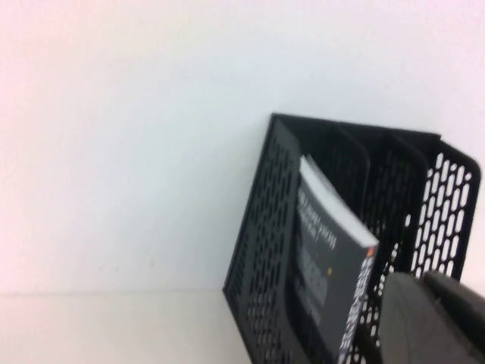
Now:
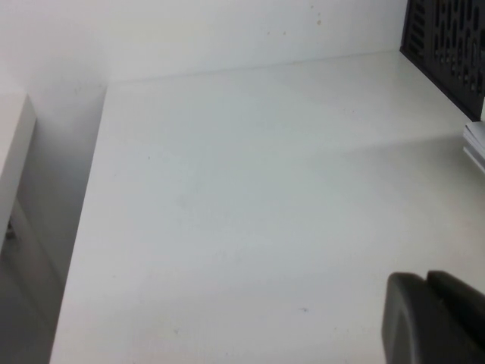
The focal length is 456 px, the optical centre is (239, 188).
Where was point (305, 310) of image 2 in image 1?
out of view
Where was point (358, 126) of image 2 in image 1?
out of view
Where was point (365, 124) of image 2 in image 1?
out of view
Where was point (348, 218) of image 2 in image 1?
out of view
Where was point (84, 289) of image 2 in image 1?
out of view
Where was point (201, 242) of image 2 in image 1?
out of view
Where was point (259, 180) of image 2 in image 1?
out of view
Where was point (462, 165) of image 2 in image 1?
out of view
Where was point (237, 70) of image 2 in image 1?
[63, 295]
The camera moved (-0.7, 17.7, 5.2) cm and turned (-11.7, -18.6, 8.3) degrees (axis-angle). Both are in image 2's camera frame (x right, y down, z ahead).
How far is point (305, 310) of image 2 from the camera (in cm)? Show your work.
In image 1: out of view, so can't triangulate
Depth ≈ 30.1 cm
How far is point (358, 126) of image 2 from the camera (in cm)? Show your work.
In image 1: out of view, so can't triangulate
Depth ≈ 47.0 cm
